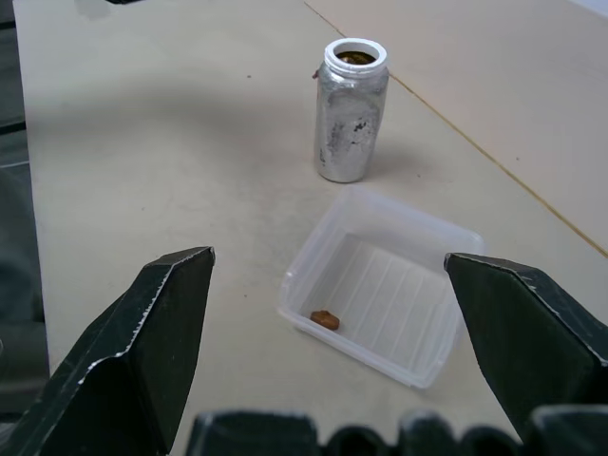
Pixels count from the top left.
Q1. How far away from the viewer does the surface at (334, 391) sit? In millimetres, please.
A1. It's roughly 222 mm from the lens.

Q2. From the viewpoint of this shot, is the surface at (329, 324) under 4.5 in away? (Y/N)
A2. N

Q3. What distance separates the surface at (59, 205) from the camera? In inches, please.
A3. The surface at (59, 205) sits about 12.2 in away.

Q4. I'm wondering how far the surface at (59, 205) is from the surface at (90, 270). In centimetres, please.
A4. It comes to 7.7 cm.

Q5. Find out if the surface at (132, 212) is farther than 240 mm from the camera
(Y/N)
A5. Y

